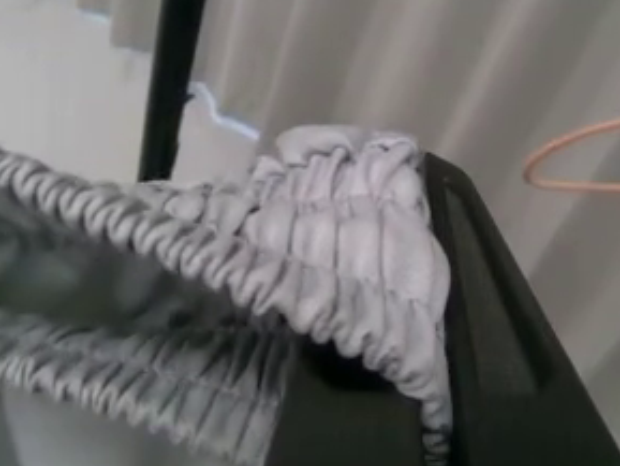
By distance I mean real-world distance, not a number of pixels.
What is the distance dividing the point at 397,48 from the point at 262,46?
37.4cm

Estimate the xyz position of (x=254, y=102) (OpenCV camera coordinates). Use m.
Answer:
(-0.130, -0.313, 1.637)

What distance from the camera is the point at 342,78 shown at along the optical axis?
1431 mm

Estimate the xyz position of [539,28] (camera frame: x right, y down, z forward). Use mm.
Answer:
(374, -332, 1086)

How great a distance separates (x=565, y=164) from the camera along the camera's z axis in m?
1.133

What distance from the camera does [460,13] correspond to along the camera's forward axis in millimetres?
1180

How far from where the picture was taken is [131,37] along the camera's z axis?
5.820ft

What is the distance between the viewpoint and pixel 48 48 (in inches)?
68.25

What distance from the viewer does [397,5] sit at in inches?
49.67

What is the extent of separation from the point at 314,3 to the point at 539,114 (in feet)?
1.638

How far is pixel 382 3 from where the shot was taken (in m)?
1.286

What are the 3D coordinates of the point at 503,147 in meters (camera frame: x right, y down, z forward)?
(0.348, -0.155, 1.219)

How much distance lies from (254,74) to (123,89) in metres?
0.349

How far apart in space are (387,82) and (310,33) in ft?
0.645

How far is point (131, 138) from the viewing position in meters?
1.585

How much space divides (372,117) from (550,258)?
0.444 meters

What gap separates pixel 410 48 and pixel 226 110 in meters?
0.587

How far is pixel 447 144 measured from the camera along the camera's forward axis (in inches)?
49.88
